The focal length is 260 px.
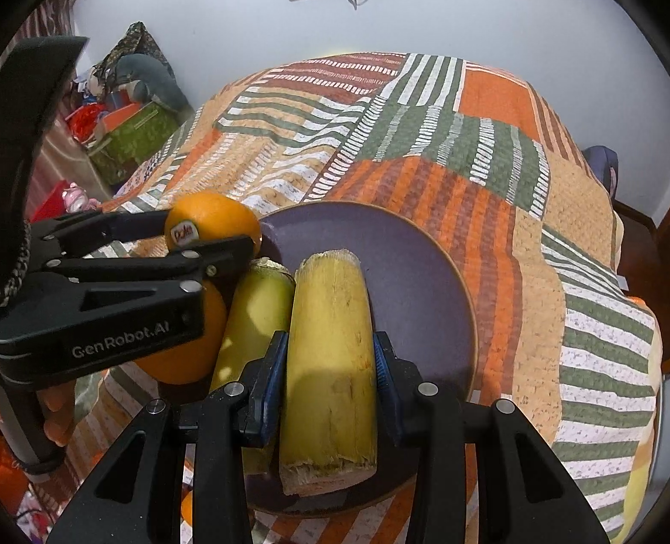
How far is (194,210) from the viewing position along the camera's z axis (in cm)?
13.2

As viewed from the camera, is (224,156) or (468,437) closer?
(468,437)

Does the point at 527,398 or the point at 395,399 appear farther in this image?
the point at 527,398

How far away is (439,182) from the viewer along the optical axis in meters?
0.202

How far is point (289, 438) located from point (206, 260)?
80 millimetres

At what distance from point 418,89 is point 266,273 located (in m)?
0.327

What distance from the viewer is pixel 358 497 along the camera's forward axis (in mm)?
83

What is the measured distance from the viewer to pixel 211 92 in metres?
1.045

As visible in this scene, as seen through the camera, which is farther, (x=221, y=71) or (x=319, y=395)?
(x=221, y=71)

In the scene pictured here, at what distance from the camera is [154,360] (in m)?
0.106

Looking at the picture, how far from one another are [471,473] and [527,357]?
0.070 m

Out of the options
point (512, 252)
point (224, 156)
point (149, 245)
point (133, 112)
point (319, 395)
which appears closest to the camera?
point (319, 395)

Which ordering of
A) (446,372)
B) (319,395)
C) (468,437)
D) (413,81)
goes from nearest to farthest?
(468,437)
(319,395)
(446,372)
(413,81)

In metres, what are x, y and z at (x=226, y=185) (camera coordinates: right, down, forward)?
(-0.113, -0.091, 0.250)

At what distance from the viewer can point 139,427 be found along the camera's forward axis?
0.164 ft

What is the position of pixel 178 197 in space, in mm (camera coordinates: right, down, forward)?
(-158, -76, 228)

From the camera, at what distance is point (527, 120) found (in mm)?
236

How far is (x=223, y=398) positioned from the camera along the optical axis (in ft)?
0.227

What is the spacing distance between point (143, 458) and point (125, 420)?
14.2cm

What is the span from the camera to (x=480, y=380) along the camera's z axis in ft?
0.372

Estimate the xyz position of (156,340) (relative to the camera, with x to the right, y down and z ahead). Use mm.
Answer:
(-56, 21, 67)

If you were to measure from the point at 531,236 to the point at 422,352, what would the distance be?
16.9 centimetres

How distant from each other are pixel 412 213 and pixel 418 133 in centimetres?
10.4
